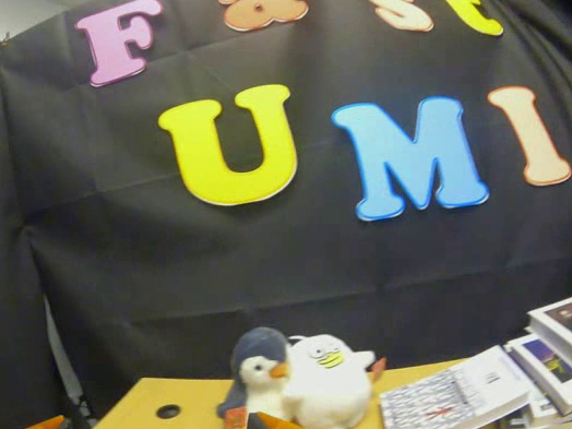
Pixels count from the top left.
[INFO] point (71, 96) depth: 916 millimeters
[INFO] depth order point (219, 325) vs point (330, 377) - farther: point (219, 325)
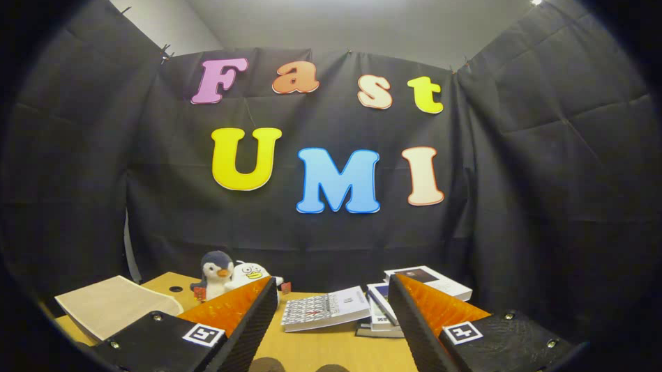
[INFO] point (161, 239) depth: 878 millimeters
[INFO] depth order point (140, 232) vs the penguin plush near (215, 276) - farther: point (140, 232)
